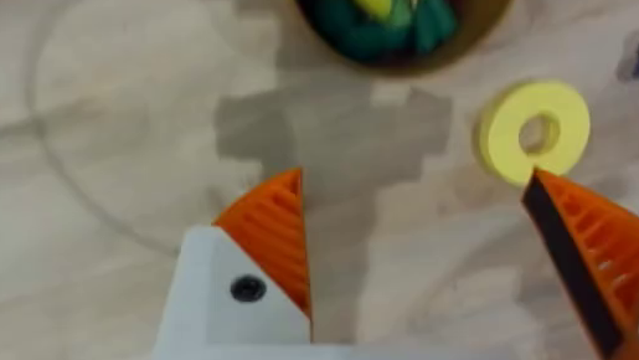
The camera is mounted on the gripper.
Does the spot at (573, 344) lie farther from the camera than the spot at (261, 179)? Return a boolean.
True
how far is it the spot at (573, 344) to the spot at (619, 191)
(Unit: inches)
5.9 inches.
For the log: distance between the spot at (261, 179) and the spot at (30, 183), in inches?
6.9 inches.
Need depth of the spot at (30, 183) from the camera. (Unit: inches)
13.4 inches.
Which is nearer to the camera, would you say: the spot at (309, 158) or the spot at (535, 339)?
The spot at (309, 158).
